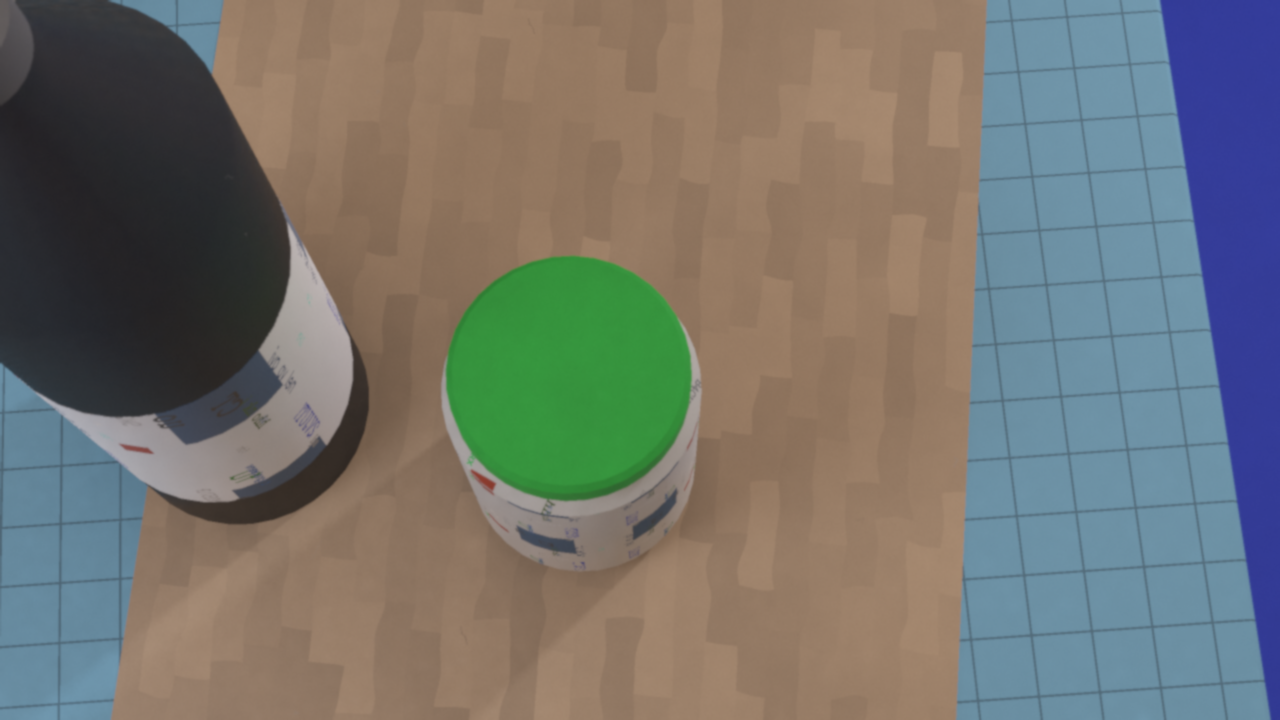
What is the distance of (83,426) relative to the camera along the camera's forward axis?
560 mm

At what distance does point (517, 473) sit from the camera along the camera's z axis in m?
0.561

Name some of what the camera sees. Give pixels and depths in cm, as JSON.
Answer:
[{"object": "jar", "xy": [574, 411], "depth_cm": 56.6}]

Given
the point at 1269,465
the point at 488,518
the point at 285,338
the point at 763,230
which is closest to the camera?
the point at 285,338

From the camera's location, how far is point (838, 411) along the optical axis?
0.693m

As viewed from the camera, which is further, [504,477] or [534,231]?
[534,231]

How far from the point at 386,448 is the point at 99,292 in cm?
24.4

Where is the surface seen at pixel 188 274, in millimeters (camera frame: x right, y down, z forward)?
(-107, -20, 467)

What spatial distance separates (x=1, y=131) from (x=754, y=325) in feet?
1.110

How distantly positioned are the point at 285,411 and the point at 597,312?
0.101m

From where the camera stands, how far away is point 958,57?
729mm

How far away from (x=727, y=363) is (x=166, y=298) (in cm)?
27.3

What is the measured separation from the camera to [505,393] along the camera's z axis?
568 millimetres

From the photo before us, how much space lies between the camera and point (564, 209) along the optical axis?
714 millimetres

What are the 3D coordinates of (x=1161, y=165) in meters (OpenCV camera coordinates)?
(0.191, -0.071, 0.718)

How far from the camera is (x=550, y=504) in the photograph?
57.7cm

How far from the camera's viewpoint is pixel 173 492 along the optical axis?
0.638 metres

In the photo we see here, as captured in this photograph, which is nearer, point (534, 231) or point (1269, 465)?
point (534, 231)
